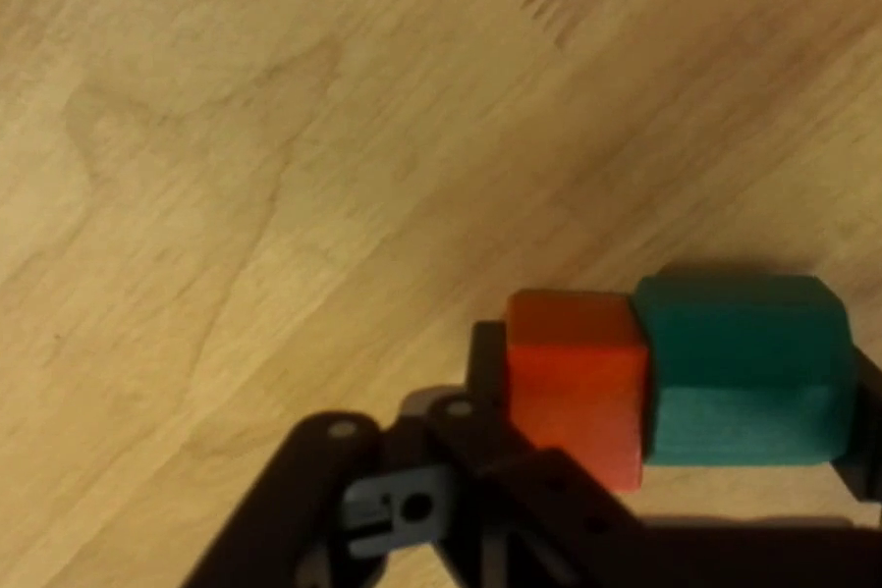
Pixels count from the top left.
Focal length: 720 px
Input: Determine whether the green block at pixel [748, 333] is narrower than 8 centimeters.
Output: yes
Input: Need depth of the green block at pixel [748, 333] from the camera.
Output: 14 centimeters
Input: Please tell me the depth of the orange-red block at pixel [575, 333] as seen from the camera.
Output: 15 centimeters
